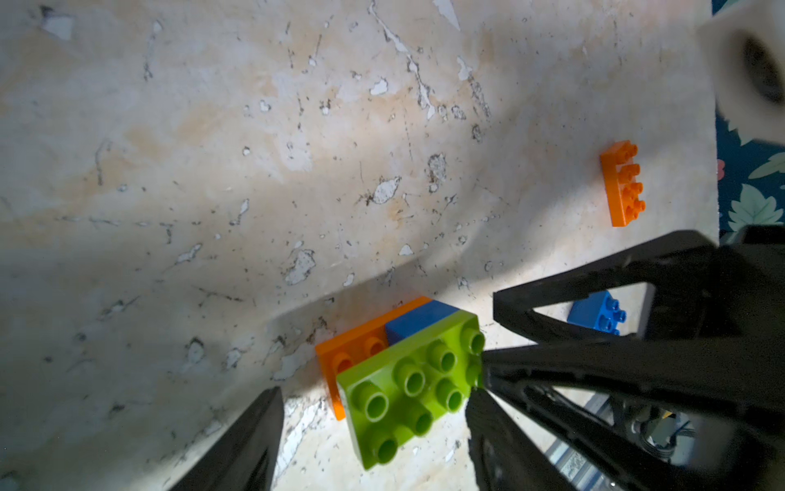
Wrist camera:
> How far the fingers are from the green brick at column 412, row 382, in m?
roughly 0.014 metres
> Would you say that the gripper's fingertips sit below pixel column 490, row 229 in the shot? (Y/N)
Y
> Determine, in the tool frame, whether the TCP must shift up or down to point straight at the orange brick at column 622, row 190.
up
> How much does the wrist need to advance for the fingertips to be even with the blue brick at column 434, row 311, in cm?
roughly 4.0 centimetres
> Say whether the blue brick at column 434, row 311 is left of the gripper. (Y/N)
N
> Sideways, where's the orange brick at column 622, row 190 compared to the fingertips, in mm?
213 millimetres right
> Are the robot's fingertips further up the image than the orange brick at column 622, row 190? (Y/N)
N
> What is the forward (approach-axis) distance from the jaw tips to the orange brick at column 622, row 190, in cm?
roughly 17.2 centimetres
